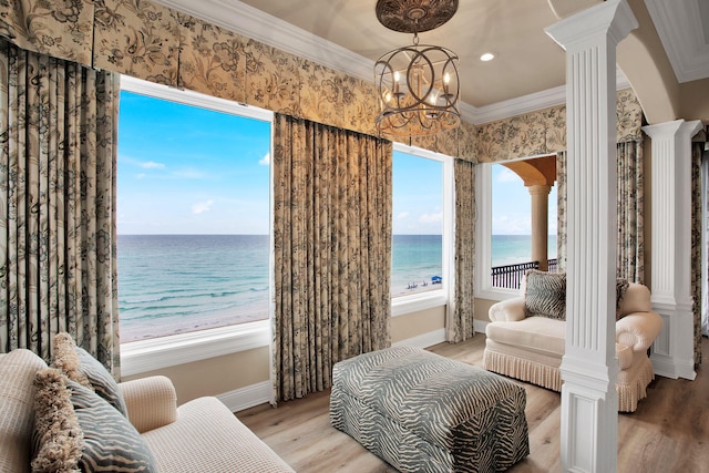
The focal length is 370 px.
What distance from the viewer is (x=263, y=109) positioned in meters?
2.75

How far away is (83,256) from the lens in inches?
82.3

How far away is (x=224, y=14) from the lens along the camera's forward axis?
8.30 feet

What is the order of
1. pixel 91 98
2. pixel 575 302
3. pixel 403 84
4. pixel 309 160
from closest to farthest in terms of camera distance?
pixel 575 302
pixel 91 98
pixel 309 160
pixel 403 84

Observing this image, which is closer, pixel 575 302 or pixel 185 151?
pixel 575 302

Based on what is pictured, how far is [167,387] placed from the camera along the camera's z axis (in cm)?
179

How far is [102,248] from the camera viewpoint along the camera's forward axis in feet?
7.04

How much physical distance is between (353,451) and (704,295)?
4968 mm

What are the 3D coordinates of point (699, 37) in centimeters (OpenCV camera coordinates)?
(279, -161, 301)

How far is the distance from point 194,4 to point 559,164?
3.83m

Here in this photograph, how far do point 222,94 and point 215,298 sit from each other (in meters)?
1.56

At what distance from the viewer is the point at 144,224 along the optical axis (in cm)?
263

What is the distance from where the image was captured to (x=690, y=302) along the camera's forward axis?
3.36 meters

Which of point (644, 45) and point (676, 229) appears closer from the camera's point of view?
point (644, 45)

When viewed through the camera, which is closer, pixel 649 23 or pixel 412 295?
pixel 649 23

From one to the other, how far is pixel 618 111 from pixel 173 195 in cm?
422

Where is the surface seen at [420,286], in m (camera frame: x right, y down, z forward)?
(0.85, 0.64, 4.79)

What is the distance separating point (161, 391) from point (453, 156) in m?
3.83

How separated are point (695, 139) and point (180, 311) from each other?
16.0 feet

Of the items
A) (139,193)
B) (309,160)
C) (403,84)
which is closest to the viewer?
(139,193)

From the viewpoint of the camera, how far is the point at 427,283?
4848mm

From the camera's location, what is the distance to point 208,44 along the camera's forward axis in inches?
97.4

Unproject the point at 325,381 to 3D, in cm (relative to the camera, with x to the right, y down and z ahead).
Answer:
(-25, 124, 317)
